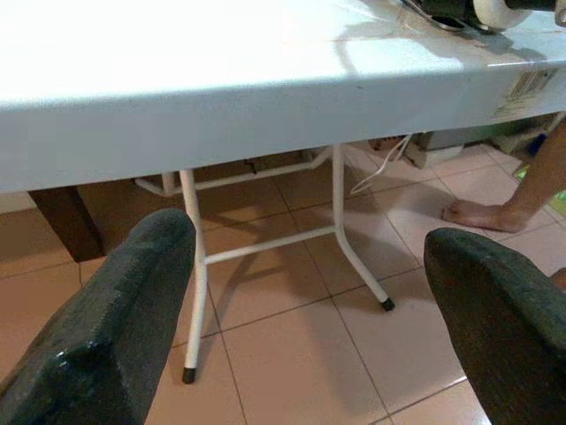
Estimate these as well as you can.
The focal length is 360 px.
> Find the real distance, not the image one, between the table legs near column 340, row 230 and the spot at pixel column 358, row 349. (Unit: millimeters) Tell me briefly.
Roughly 287 mm.
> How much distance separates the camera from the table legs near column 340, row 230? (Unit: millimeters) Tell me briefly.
Looks like 893 mm.
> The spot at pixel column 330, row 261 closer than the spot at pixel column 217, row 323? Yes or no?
No.
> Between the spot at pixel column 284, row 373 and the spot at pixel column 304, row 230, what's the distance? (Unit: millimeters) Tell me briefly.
Straight line: 402 mm.
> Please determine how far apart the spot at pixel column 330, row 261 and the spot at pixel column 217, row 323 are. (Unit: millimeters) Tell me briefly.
Just about 342 mm.
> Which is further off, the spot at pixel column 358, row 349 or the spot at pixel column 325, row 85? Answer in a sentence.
The spot at pixel column 358, row 349 is the more distant one.
